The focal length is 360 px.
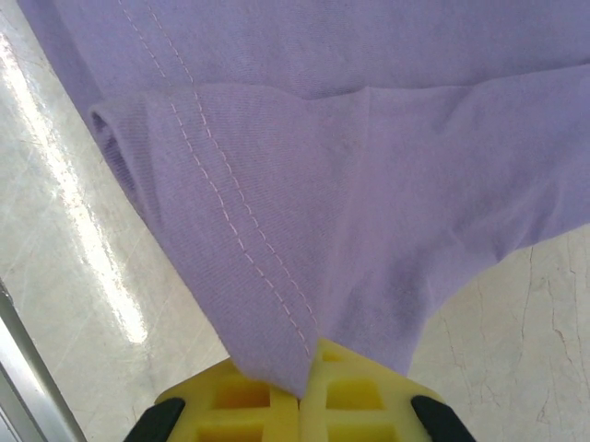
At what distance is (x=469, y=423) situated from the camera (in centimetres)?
20.2

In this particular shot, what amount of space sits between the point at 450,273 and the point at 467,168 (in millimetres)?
50

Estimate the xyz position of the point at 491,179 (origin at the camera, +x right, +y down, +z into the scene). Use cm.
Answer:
(9.6, -2.1, 17.1)

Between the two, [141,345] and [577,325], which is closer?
[141,345]

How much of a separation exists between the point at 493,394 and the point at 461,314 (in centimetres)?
5.8

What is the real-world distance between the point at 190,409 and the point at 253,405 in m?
0.016

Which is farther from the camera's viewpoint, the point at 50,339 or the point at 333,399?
the point at 50,339

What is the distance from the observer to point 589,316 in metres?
0.207

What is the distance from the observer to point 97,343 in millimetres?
150

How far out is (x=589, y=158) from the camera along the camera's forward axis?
0.178 metres

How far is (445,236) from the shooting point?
0.172 meters

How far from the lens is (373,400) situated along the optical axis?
0.226 feet

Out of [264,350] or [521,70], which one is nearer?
[264,350]

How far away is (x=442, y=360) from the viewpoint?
0.190 metres

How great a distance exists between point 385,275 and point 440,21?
115mm

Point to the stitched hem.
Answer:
(230, 221)

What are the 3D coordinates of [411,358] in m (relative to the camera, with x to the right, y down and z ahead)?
(0.061, 0.069, 0.181)

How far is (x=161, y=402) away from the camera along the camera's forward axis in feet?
0.207
